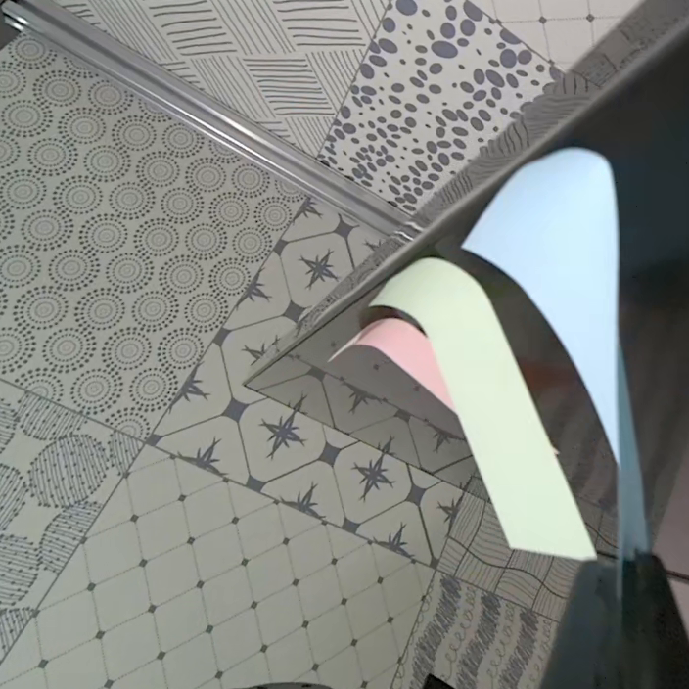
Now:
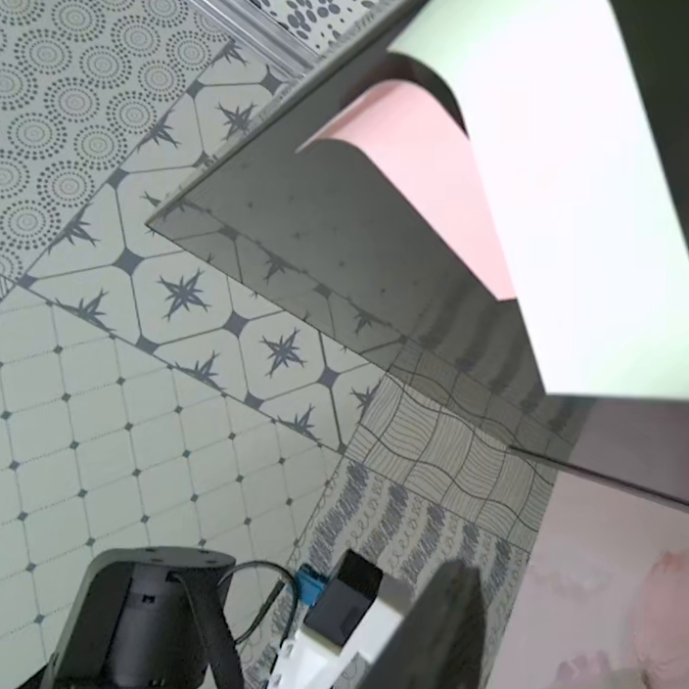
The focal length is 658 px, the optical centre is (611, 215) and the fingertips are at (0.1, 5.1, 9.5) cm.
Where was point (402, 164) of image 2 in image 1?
[414, 366]
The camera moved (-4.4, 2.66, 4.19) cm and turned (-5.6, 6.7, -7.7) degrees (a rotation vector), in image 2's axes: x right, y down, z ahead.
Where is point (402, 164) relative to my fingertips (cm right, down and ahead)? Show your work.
Match in image 1: (414, 366)
Lens distortion: small, but non-square pixels can throw off triangulation
Depth ≈ 17.2 cm
Right of the camera = (x - centre x) · depth / focal length = (402 - 611) · 17.2 / 658 = -5.5 cm
Down from the camera = (y - centre y) · depth / focal length = (164 - 215) · 17.2 / 658 = -1.3 cm
From the fingertips = (right, down, depth) - fingertips = (-5.5, -1.3, 17.2) - (0.1, 5.1, 9.5) = (-5.6, -6.4, 7.7) cm
Between the fingers? no
